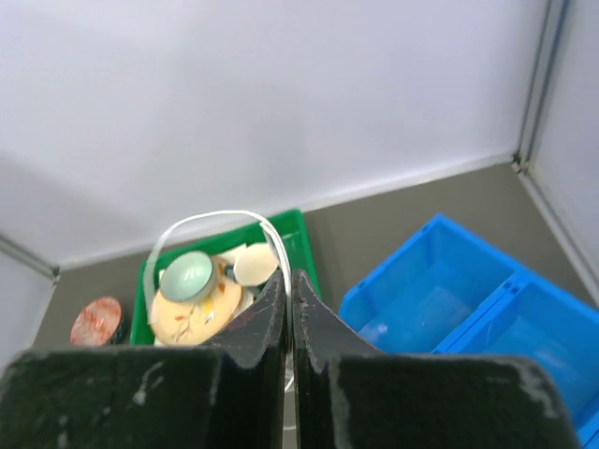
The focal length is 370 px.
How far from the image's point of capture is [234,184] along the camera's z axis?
79.5cm

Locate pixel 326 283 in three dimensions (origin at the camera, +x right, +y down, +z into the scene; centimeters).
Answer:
(5.1, 10.7, 69.8)

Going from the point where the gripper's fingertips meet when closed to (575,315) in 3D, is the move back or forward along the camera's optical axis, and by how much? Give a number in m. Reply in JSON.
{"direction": "forward", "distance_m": 0.300}

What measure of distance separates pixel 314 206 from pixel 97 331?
1.734ft

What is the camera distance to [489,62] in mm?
605

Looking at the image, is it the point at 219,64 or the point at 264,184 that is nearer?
the point at 219,64

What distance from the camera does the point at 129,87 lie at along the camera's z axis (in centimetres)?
61.3

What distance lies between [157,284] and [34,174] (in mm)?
338

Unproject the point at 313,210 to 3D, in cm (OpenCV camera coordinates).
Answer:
(3.0, -3.7, 81.6)

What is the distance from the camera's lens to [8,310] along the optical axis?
0.871 metres

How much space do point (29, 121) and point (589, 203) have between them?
0.972m

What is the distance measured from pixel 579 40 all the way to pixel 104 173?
857mm

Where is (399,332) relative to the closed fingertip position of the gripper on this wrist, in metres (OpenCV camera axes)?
(0.167, 0.151, 0.449)

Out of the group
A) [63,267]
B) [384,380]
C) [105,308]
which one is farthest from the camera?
[63,267]

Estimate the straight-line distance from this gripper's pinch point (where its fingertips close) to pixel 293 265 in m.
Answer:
0.594

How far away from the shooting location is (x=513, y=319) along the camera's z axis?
539mm

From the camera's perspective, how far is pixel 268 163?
753 millimetres

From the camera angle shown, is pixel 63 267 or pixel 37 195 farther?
pixel 63 267

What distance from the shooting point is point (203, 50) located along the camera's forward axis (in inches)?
22.48

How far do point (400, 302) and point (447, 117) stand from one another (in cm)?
35.7

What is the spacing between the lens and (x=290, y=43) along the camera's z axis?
56.9cm

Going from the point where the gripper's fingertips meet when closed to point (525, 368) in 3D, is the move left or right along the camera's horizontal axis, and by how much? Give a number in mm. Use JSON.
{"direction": "right", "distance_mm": 25}

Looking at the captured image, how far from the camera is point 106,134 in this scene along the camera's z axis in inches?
26.80

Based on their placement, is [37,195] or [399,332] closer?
[399,332]

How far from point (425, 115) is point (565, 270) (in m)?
0.352

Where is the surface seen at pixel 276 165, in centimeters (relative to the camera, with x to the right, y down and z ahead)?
(-4.7, -12.9, 75.8)

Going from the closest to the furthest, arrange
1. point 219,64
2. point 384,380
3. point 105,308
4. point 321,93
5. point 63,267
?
point 384,380
point 219,64
point 321,93
point 105,308
point 63,267
